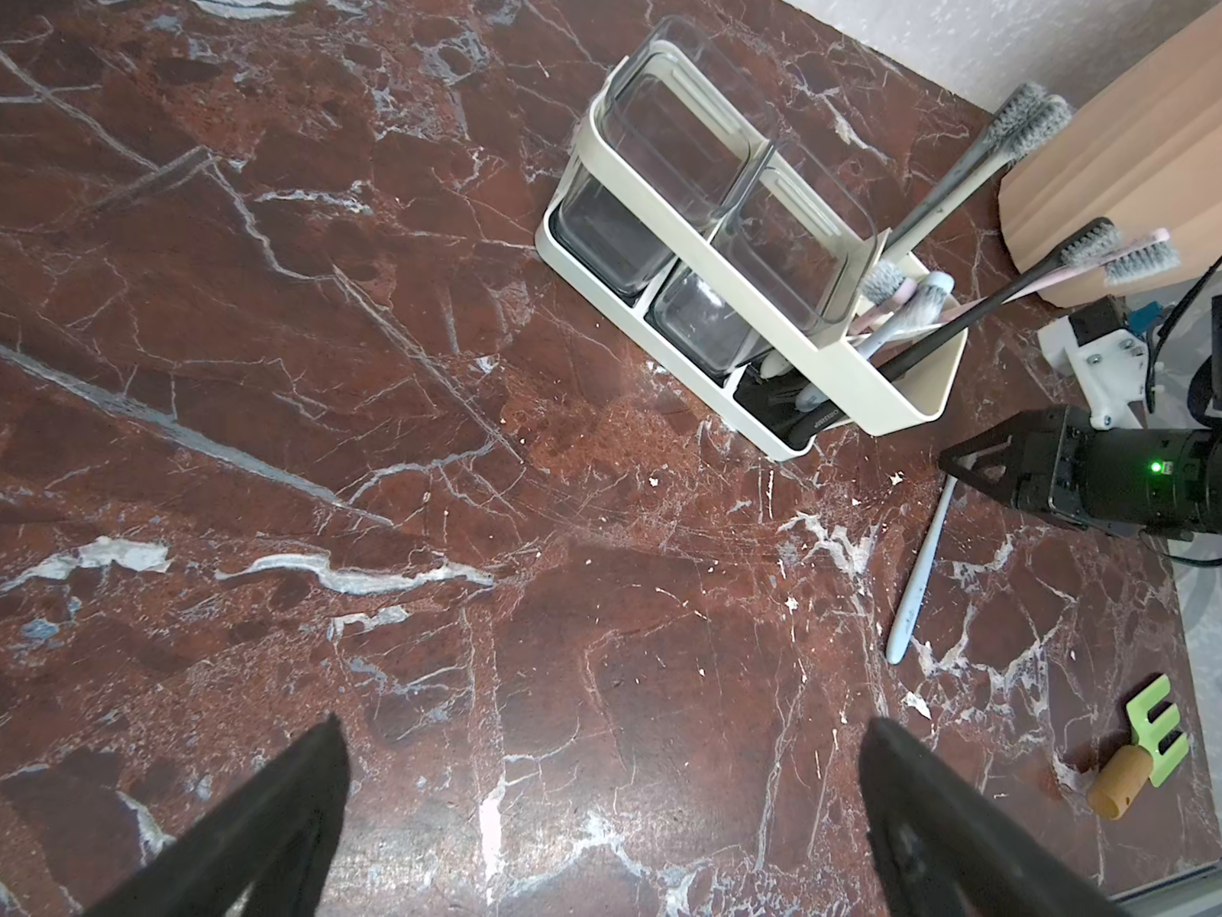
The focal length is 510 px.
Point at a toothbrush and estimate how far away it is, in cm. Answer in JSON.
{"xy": [907, 613], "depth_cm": 38.8}
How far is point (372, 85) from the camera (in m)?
0.30
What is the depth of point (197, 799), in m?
0.22
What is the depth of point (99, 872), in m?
0.20
